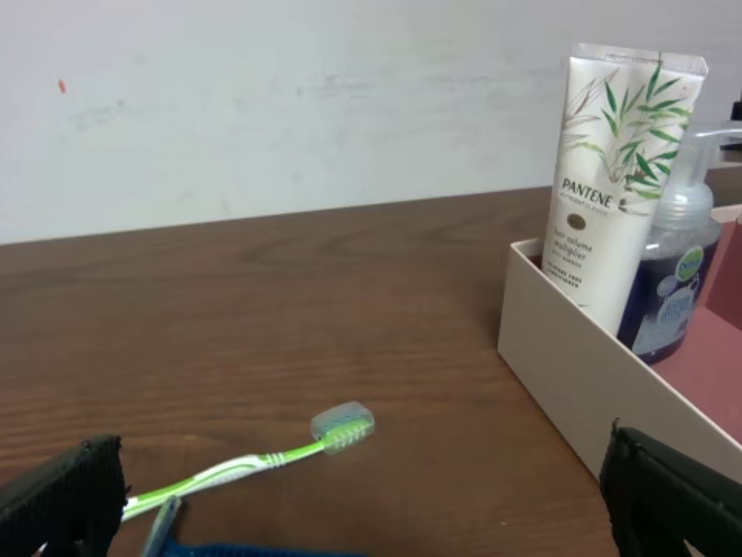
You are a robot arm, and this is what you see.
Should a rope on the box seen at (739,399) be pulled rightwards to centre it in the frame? no
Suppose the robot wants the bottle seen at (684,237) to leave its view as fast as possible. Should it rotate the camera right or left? left
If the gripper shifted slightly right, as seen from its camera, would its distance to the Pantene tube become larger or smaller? smaller
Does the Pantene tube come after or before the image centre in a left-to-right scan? after
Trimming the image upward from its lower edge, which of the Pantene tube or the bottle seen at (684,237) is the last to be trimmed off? the Pantene tube
